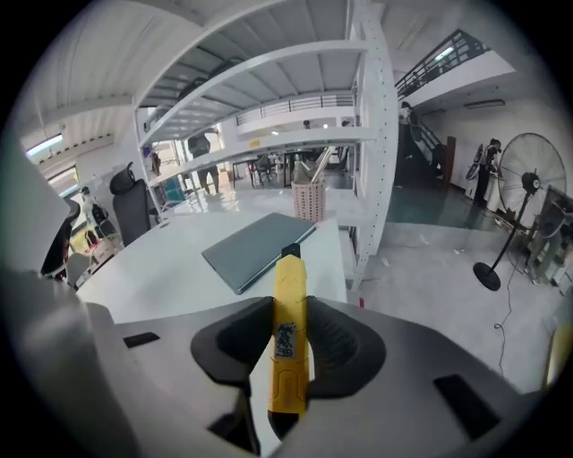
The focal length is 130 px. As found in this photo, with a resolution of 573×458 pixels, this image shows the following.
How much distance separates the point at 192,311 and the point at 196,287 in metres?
0.049

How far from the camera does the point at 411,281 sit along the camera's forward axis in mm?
949

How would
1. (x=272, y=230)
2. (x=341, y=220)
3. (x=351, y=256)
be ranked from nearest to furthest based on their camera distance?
(x=272, y=230) < (x=341, y=220) < (x=351, y=256)

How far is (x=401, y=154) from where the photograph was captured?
2.293 metres

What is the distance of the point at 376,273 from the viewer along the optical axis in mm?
1116

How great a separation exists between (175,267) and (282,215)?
302 mm

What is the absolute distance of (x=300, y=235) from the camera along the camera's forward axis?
0.284 metres

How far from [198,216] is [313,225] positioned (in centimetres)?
50.8

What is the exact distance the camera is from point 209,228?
15.90 inches

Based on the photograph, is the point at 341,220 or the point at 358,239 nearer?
the point at 341,220

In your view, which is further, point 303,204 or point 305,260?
point 303,204

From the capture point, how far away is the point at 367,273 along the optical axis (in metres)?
1.134

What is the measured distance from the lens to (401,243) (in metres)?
1.309

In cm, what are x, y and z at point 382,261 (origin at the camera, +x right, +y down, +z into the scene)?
(94.8, 30.1, 121.3)

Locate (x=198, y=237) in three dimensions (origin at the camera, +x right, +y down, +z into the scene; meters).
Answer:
(-0.273, 0.016, 0.361)

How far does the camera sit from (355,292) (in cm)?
99.5

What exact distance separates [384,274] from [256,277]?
1.326 metres

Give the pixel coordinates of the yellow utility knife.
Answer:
[289,344]
